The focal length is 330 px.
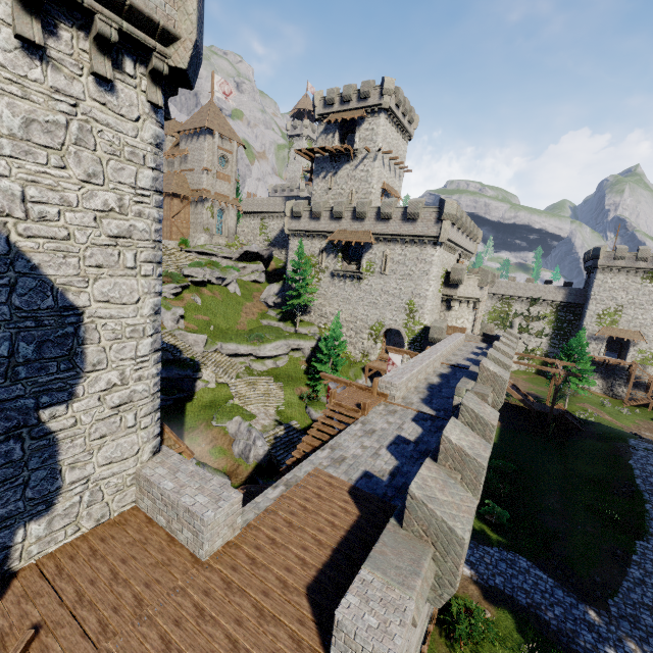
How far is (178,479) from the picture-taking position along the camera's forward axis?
7.64 m

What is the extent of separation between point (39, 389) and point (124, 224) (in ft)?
11.4

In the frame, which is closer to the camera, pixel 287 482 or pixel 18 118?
pixel 18 118

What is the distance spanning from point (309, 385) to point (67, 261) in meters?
28.7

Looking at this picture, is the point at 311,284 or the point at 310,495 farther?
the point at 311,284

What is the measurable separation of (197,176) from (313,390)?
35.5 m

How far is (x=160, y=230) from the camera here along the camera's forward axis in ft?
24.4

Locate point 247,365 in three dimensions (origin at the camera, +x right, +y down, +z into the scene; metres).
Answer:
(-8.33, 4.14, 34.38)

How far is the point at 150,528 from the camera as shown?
292 inches

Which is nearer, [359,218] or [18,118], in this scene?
[18,118]

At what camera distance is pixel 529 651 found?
1491 centimetres

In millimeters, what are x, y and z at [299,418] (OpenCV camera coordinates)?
(-2453, 8378, 29625)

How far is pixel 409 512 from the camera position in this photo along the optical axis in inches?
263

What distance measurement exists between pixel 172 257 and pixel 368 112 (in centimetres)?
3136

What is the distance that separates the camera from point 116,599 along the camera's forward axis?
5848mm

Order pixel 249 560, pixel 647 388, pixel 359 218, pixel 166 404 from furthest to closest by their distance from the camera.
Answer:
pixel 647 388
pixel 359 218
pixel 166 404
pixel 249 560

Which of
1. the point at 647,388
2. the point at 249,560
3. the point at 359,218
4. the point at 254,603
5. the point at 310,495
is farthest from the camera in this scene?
the point at 647,388

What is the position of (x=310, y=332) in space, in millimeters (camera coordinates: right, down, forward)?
(-1950, 692, 40250)

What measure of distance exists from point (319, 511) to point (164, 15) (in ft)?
37.0

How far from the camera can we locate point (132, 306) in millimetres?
7062

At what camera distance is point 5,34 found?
4.80 metres

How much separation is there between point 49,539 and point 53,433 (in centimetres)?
226

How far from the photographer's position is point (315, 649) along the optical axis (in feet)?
17.9
